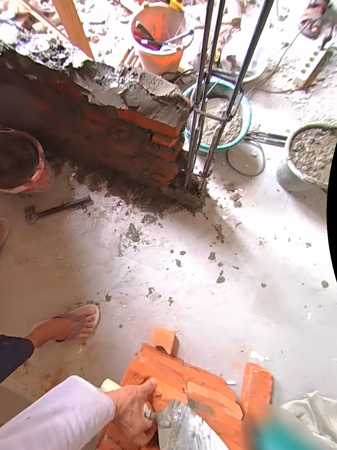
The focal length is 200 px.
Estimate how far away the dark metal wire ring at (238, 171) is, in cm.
88.3
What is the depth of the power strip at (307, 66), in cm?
96.3
